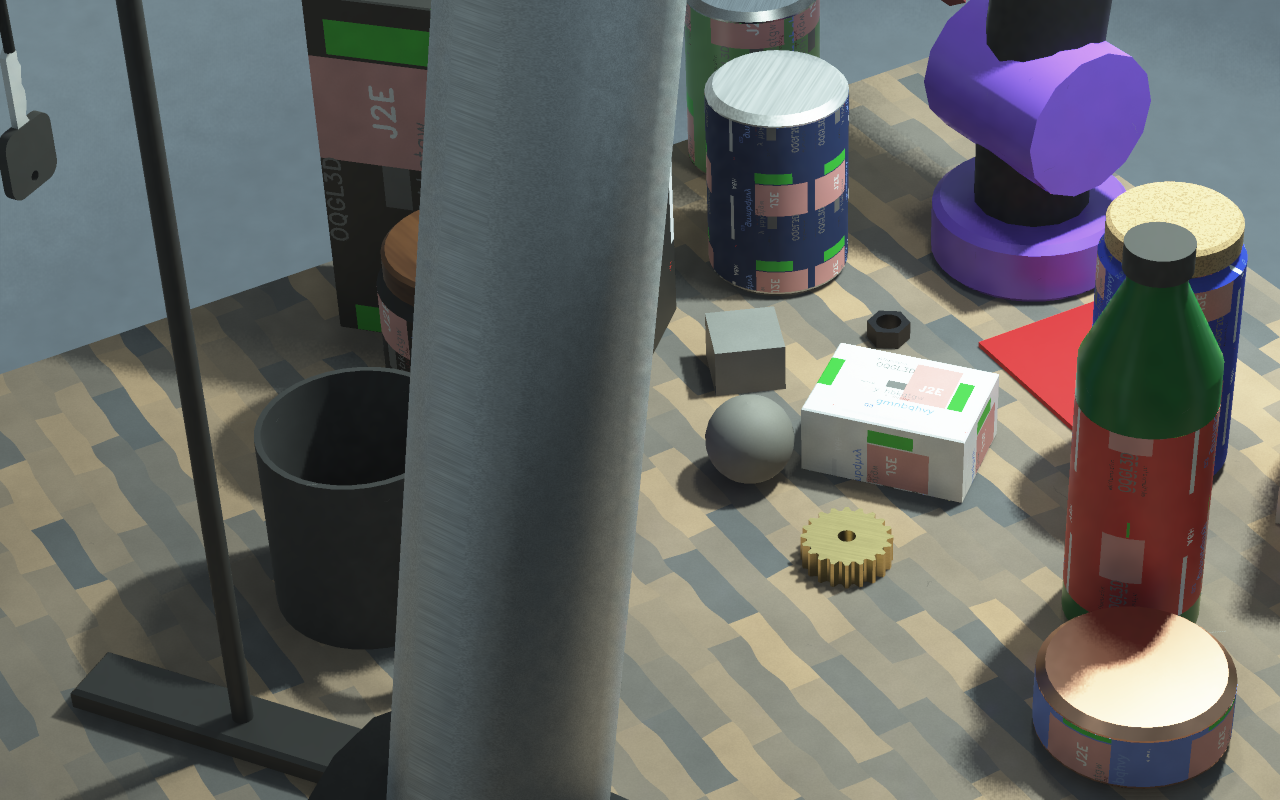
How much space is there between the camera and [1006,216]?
4.948 ft

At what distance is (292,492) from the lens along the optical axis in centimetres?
126.8

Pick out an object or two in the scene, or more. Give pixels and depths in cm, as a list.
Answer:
- ball (749,438): 137.1 cm
- mug (336,524): 126.9 cm

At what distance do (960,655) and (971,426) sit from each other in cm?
12.6

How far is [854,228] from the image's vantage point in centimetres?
157.6

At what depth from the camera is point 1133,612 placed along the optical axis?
4.134 feet

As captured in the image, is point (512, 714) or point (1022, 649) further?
point (1022, 649)

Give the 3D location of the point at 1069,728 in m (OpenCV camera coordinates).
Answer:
(0.180, 0.137, 1.215)

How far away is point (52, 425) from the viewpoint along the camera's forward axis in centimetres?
145.8

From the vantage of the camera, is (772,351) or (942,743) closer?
(942,743)

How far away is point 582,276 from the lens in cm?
87.3

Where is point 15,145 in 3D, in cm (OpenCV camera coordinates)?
(-21.7, -8.8, 100.8)

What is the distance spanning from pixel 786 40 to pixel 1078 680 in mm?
467

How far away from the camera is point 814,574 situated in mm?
1341

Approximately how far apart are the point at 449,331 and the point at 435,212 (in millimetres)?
37

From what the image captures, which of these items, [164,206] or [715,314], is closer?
[164,206]

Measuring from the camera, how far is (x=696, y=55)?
1578mm

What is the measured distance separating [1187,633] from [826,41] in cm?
240.2
